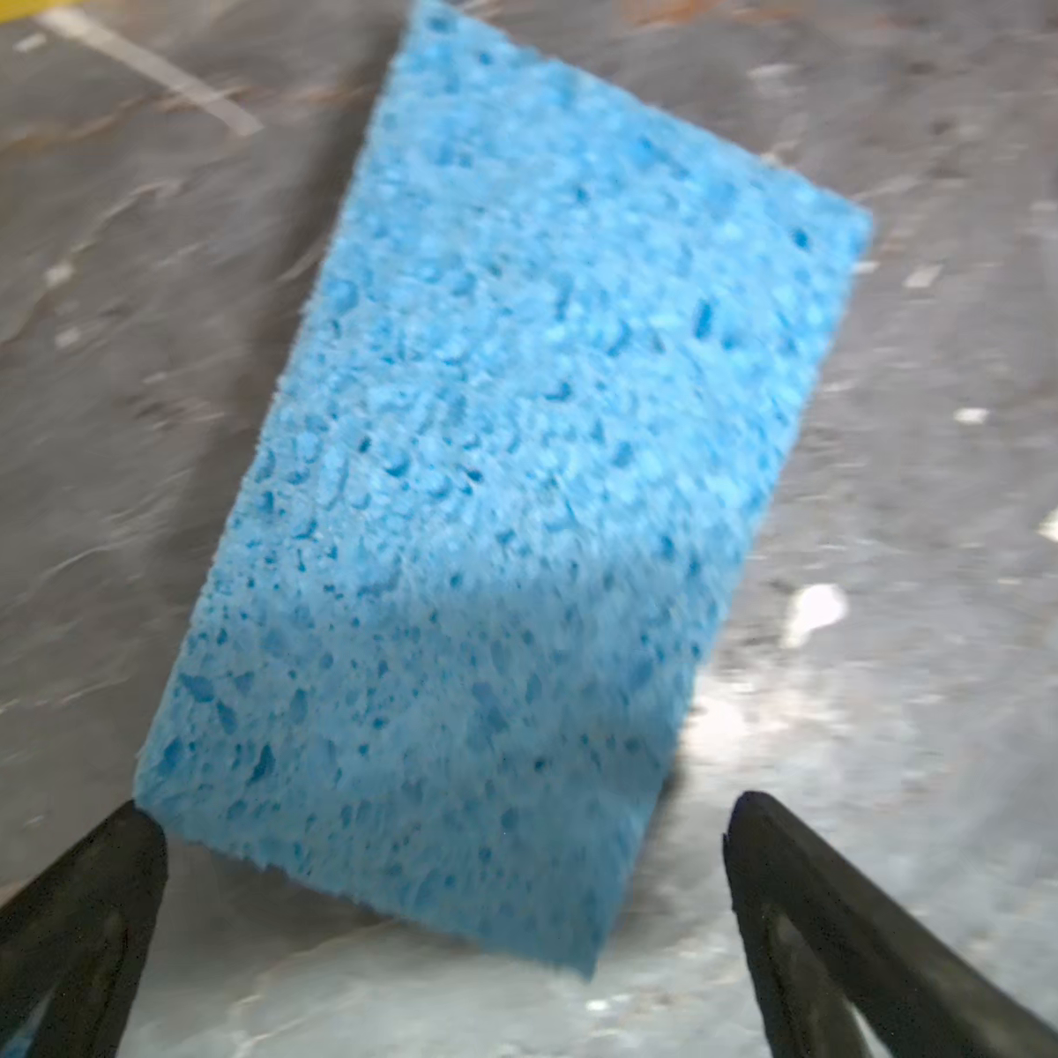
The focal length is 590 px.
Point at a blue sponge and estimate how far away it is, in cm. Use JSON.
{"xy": [576, 306], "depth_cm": 8.7}
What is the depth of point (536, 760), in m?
0.088
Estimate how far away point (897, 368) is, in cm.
10.8
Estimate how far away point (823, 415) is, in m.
0.108
